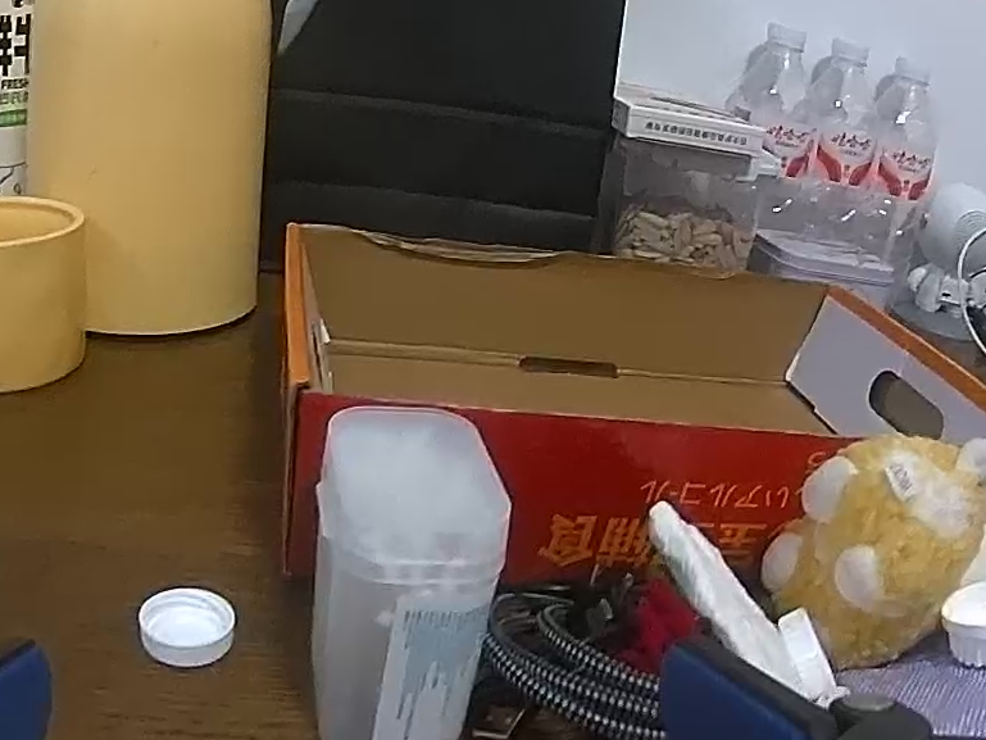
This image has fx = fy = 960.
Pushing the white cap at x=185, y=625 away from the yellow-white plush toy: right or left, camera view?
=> left
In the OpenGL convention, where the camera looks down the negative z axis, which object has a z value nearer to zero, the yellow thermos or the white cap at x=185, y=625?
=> the white cap
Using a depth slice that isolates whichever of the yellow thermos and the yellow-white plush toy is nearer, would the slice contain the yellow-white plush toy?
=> yes
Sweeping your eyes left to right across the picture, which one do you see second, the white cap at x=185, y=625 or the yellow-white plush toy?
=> the yellow-white plush toy
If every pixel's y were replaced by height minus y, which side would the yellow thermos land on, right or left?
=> left
